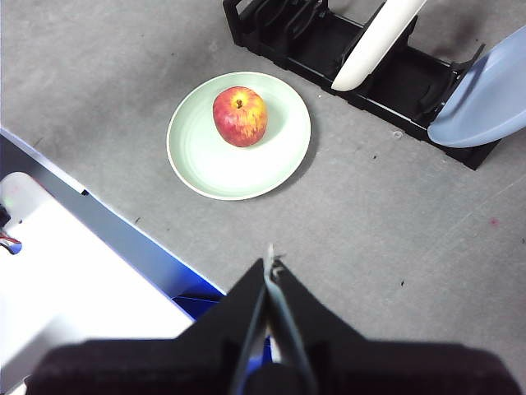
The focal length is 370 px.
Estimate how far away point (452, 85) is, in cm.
48.8
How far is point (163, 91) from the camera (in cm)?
57.6
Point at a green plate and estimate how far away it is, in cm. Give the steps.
Pixel: (219, 170)
Endpoints: (167, 135), (309, 135)
Size in pixels = 309 - 167 = 142 px
Actual size ~ 19.7 cm
Distance = focal length * actual size / size in pixels = 370 * 19.7 / 142 = 51.3 cm
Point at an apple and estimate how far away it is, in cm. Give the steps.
Pixel: (238, 109)
Endpoints: (239, 86), (239, 146)
Size in pixels = 146 - 86 = 60 px
Actual size ~ 7.7 cm
Distance = focal length * actual size / size in pixels = 370 * 7.7 / 60 = 47.5 cm
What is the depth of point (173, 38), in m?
0.613
